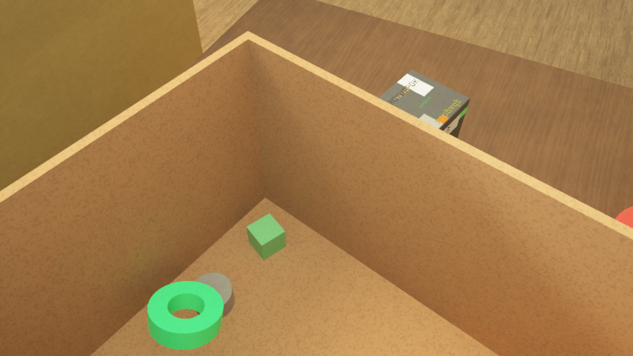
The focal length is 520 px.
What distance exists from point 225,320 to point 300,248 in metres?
0.108

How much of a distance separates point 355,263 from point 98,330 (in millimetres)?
256

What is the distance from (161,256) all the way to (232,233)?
0.095 m

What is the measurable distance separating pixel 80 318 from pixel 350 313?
0.244 m

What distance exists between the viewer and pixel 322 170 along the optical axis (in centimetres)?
48.3

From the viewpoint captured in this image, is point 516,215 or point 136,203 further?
point 136,203

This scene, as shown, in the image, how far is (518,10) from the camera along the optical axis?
242.7 cm

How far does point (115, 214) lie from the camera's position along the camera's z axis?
41.0 cm

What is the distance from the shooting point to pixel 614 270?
331 mm

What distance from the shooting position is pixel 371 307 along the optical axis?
1.679 ft

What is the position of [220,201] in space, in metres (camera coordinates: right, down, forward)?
(-0.098, 0.024, 0.526)

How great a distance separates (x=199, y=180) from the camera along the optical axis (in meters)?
0.478

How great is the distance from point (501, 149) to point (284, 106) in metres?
0.331

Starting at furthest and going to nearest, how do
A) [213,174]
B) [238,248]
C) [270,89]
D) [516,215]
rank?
[238,248] > [213,174] > [270,89] > [516,215]

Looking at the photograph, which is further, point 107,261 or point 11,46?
point 11,46

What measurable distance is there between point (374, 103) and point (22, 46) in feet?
1.876

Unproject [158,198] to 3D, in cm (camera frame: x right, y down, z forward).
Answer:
(-13.6, 1.8, 44.3)

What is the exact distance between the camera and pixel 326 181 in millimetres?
491

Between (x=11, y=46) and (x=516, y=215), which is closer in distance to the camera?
(x=516, y=215)

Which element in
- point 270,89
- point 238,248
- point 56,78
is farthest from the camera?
point 56,78

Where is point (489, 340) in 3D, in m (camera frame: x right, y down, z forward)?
(0.160, 0.151, 0.477)

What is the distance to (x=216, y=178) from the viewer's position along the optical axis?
1.636 feet

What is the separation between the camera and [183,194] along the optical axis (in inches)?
18.45
